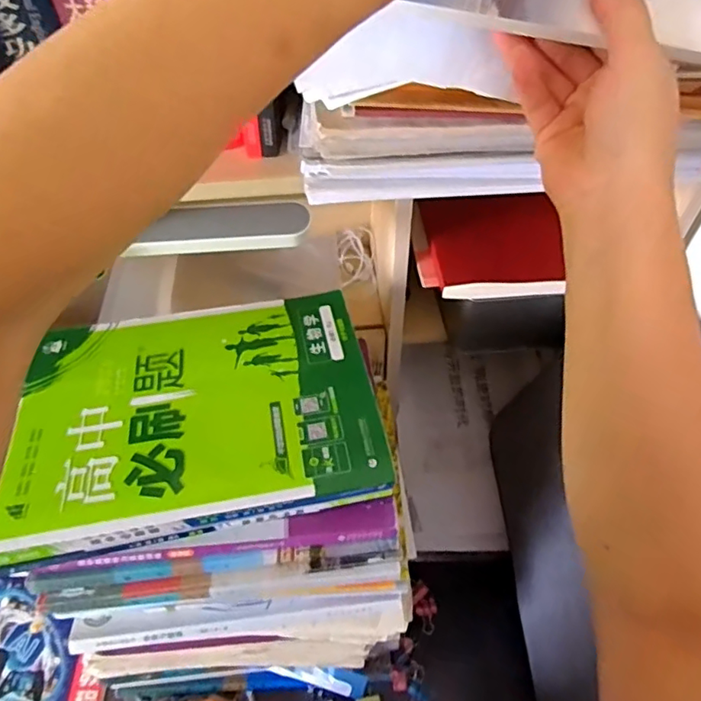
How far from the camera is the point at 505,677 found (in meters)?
0.637

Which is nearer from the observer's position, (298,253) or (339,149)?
(339,149)

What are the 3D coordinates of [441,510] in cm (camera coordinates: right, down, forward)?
(11.3, 20.0, 71.4)

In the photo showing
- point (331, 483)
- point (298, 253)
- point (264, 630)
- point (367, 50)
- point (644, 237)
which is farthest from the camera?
point (298, 253)

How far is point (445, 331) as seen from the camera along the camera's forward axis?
2.136 ft

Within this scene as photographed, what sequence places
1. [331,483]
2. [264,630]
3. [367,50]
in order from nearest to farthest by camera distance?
[367,50], [331,483], [264,630]

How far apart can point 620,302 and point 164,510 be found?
319 mm

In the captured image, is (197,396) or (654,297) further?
(197,396)

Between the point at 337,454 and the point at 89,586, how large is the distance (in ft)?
0.759

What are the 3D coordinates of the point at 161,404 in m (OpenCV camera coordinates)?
(-0.155, 0.044, 0.451)

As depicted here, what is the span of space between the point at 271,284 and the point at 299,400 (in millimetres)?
253

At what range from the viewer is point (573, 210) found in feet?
0.927

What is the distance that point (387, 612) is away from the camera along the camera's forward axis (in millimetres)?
528

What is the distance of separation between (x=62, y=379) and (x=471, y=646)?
0.520m

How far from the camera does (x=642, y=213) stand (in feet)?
0.848

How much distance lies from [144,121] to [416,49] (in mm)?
205

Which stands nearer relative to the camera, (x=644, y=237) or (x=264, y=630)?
(x=644, y=237)

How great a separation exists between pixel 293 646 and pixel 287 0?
1.775 feet

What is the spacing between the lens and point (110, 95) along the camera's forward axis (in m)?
0.163

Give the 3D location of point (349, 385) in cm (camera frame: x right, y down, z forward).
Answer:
(-0.1, 2.8, 46.1)

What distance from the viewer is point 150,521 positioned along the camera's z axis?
1.279 feet

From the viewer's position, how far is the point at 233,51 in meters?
0.176

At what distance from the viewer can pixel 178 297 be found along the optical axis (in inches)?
24.12
